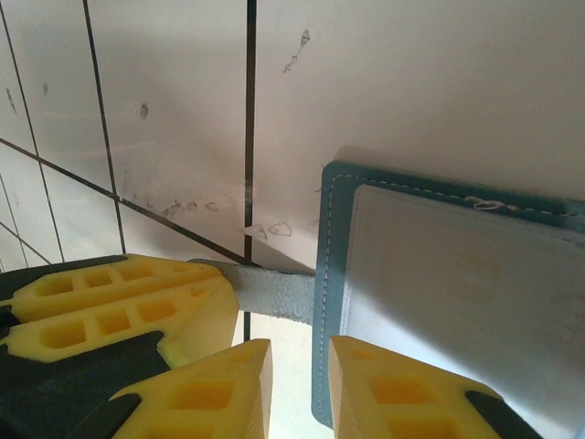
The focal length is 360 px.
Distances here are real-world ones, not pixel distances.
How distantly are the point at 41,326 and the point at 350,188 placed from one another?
9.1 centimetres

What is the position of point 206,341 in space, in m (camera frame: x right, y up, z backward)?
(-0.026, -0.036, -0.109)

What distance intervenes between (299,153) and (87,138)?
0.14 meters

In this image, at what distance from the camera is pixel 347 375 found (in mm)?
69

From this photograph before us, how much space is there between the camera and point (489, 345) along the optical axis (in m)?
0.09

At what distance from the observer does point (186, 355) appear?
98 millimetres

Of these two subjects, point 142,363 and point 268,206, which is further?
point 268,206

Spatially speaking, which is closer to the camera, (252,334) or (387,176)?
(387,176)

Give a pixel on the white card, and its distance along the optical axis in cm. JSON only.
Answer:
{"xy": [457, 293], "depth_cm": 9.0}

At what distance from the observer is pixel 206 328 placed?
0.359 ft

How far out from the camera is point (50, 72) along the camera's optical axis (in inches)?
7.84

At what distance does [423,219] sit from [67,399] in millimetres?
93

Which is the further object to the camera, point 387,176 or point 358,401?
point 387,176

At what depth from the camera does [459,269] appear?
0.09 m

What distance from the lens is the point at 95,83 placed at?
174 millimetres

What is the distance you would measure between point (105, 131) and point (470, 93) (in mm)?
171

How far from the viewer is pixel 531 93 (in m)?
0.07

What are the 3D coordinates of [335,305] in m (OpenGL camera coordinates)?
(0.014, -0.027, -0.117)
